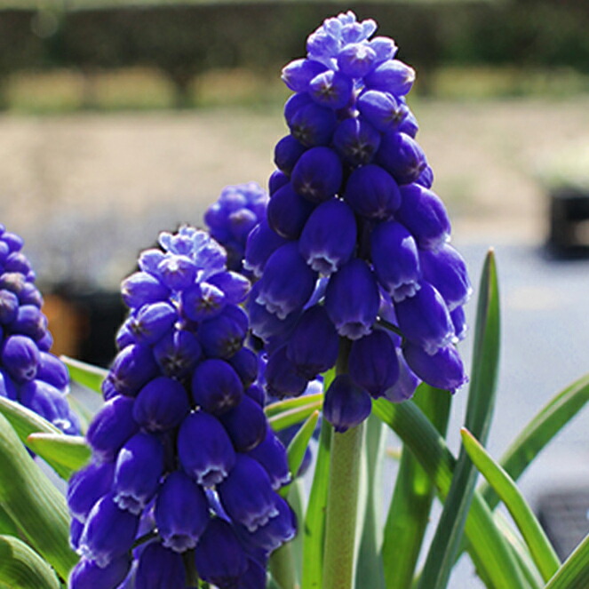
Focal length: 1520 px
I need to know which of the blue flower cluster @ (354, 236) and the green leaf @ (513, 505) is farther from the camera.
the green leaf
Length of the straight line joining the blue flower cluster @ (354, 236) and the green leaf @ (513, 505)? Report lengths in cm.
5.5cm
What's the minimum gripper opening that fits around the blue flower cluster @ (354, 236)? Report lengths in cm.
2.4cm
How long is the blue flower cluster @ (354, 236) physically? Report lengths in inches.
1.9in
